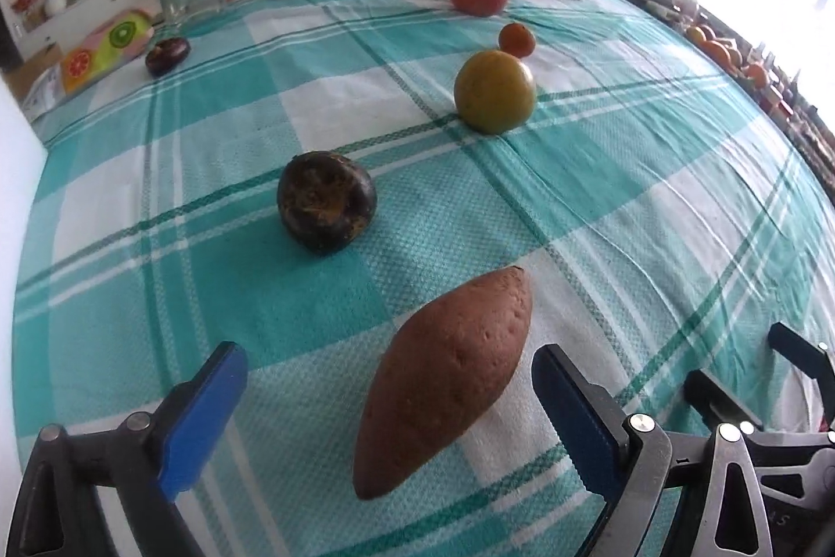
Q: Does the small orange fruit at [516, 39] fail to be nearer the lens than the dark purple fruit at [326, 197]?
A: yes
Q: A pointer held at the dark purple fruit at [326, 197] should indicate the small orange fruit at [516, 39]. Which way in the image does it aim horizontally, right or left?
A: right
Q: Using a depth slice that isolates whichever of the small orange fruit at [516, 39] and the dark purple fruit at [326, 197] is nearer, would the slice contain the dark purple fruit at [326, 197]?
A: yes
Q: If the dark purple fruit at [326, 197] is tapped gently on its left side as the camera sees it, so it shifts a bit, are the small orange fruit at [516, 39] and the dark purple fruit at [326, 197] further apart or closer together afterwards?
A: closer together
